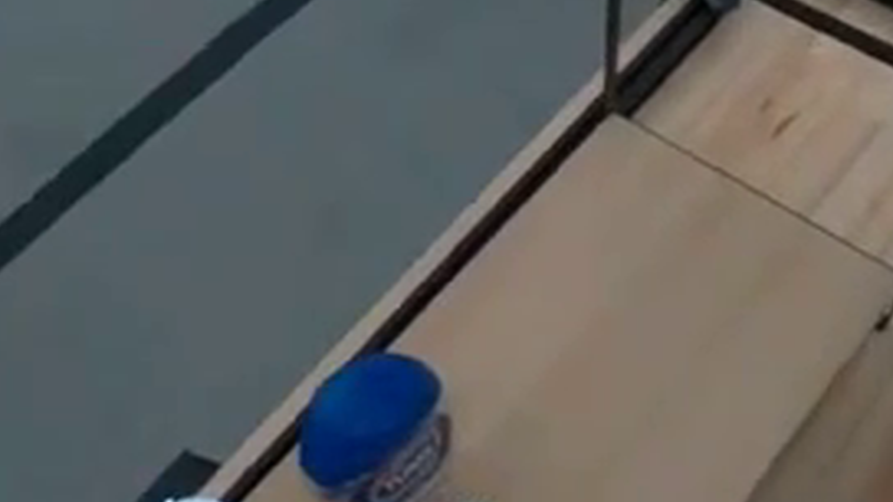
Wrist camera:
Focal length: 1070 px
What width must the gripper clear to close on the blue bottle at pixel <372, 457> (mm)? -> 68
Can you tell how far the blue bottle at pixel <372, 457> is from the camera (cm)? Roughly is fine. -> 45
